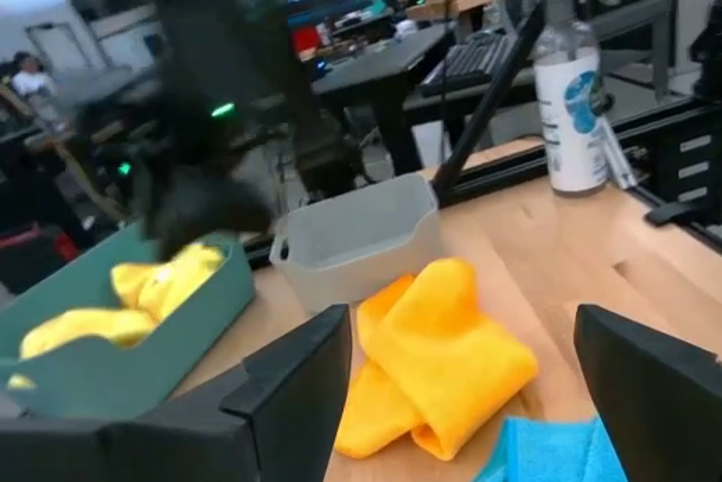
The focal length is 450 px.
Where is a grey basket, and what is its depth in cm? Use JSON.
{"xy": [361, 238], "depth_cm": 62.3}
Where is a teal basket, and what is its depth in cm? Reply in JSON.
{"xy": [98, 381], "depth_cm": 40.8}
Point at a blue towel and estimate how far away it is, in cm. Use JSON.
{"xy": [552, 461], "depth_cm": 27.5}
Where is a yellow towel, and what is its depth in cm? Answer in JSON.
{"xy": [447, 367], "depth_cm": 34.0}
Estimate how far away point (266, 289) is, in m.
0.610
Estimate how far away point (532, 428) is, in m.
0.304
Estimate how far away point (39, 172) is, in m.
3.297
